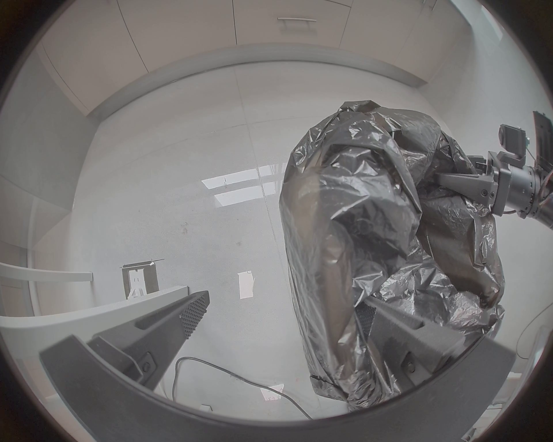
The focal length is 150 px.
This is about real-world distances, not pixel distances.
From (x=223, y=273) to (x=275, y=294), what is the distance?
0.366 feet

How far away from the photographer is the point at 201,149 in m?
0.346

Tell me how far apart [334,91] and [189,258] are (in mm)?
724

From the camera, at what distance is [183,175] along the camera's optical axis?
0.327m

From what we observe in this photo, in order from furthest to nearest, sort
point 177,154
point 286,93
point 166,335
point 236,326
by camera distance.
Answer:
point 286,93 → point 177,154 → point 236,326 → point 166,335

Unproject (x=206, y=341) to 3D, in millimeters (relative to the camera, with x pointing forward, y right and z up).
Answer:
(235, -142, -245)

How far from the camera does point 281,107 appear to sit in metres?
0.395

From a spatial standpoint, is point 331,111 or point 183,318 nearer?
point 183,318

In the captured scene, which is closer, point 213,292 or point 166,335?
point 166,335

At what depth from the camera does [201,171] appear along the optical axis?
1.087 feet

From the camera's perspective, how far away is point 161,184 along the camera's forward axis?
1.048 ft

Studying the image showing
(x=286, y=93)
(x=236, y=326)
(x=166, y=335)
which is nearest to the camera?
(x=166, y=335)

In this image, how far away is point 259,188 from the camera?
326 millimetres

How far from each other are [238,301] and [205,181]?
274 millimetres

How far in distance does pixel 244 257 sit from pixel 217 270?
63 mm

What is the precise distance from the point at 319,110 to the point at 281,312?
0.570m

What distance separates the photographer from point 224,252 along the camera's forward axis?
11.36 inches

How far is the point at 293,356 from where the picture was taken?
23.7cm

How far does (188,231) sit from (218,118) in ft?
1.124

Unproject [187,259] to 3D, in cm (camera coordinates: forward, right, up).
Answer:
(28.0, -18.4, -8.0)

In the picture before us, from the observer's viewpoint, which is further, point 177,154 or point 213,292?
point 177,154

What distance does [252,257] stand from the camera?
0.289m

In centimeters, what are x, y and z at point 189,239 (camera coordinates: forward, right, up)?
(29.1, -18.6, -3.8)
